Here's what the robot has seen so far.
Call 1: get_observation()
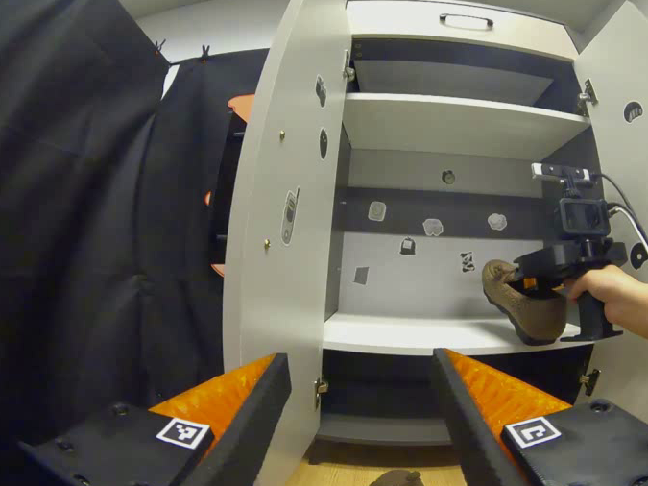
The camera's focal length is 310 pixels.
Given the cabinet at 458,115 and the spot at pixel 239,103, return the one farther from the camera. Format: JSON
{"result": "spot at pixel 239,103"}

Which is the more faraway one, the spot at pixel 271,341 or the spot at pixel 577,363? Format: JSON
{"result": "spot at pixel 577,363"}

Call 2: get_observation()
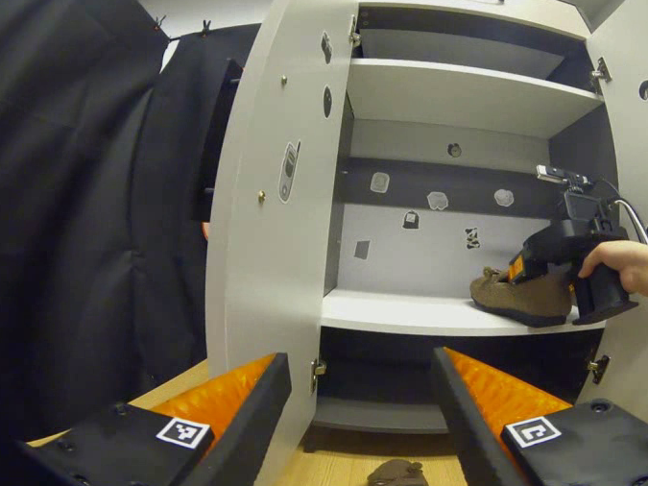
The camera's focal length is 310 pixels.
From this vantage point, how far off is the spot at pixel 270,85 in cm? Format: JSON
{"result_cm": 18}

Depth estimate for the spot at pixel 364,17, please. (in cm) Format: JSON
{"result_cm": 49}

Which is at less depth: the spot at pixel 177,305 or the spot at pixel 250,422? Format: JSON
{"result": "spot at pixel 250,422"}

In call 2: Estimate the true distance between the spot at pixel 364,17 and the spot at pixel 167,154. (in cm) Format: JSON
{"result_cm": 80}

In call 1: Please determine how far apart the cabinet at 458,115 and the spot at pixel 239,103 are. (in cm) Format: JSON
{"result_cm": 86}

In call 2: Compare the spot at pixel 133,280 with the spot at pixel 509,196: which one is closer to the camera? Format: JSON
{"result": "spot at pixel 509,196"}

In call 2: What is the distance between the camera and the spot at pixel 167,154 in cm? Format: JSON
{"result_cm": 93}

